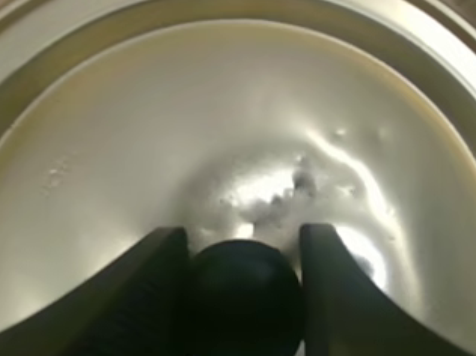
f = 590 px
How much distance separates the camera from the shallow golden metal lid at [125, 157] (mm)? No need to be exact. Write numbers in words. one hundred forty-four millimetres
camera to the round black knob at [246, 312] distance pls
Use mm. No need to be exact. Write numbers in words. one hundred twenty millimetres
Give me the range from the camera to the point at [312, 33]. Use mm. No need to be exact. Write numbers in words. one hundred forty-two millimetres
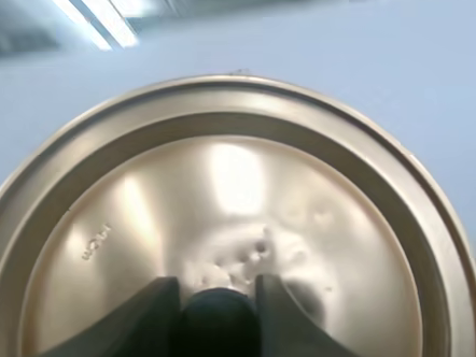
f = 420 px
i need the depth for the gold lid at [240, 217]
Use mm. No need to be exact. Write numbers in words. one hundred forty-nine millimetres
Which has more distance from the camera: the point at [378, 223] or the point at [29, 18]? the point at [29, 18]
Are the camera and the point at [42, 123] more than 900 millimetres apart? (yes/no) no
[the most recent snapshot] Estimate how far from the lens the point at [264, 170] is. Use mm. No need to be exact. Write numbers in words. one hundred fifty-two millimetres
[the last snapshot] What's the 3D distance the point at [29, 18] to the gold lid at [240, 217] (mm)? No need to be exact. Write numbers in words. two thousand two hundred sixty-two millimetres
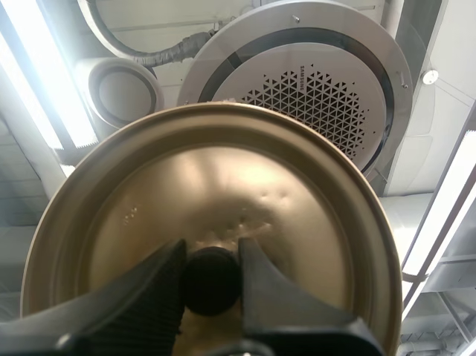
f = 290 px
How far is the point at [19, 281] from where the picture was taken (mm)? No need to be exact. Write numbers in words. two thousand three hundred forty-eight millimetres
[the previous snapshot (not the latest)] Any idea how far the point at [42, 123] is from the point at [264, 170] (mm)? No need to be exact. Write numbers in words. three hundred thirty millimetres
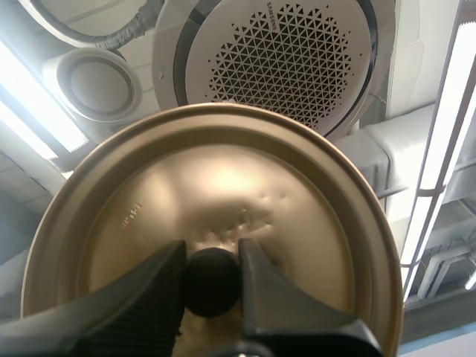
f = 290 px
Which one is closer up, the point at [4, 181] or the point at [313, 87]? the point at [313, 87]
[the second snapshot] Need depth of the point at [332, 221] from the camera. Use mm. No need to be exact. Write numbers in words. one hundred forty-seven millimetres
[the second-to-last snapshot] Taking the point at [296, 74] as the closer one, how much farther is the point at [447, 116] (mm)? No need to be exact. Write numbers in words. seven hundred five millimetres
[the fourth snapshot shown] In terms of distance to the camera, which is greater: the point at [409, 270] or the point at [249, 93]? the point at [409, 270]
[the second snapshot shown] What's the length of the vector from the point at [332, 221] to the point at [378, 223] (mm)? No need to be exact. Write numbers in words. seventeen millimetres
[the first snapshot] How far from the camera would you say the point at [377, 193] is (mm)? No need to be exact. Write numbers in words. one hundred forty millimetres
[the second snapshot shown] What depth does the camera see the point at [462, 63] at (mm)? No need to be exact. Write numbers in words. three hundred twenty-eight millimetres
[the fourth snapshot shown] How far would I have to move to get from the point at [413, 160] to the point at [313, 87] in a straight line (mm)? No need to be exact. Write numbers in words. nine hundred forty-six millimetres
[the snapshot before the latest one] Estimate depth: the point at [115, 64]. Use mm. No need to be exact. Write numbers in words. one thousand seventy-three millimetres
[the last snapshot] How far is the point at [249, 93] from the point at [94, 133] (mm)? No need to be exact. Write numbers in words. six hundred sixty-eight millimetres
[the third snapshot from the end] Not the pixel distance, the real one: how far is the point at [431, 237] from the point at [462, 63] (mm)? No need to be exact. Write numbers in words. two hundred fifty millimetres
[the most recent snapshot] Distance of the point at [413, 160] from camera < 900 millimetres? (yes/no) no
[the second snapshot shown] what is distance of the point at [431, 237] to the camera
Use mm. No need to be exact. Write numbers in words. one hundred thirty-seven millimetres
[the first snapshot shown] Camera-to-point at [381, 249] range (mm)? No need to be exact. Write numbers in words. one hundred thirty-nine millimetres
